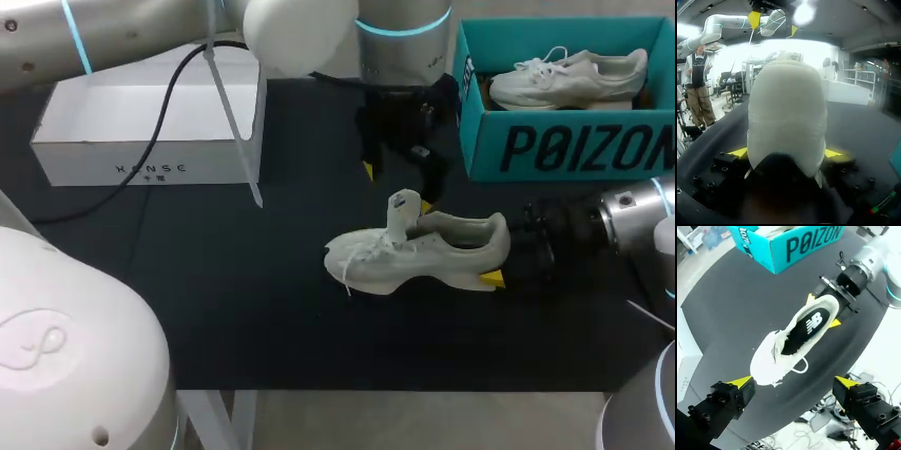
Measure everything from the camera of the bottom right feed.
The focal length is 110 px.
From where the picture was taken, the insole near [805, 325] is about 0.290 m away.
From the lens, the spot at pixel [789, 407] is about 0.315 m away.
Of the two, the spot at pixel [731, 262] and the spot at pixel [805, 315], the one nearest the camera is the spot at pixel [805, 315].
